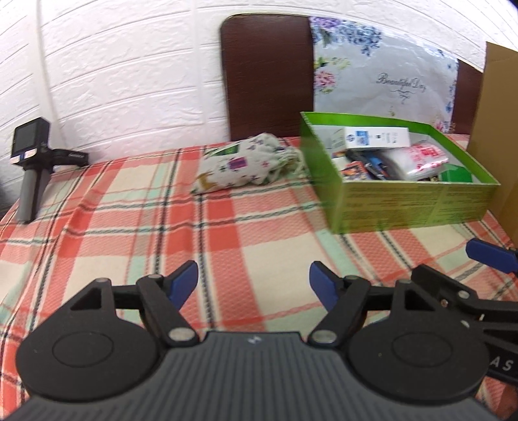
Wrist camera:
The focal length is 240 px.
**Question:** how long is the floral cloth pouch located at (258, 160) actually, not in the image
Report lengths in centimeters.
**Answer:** approx. 13.4 centimetres

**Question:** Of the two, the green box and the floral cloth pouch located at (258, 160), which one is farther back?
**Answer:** the floral cloth pouch

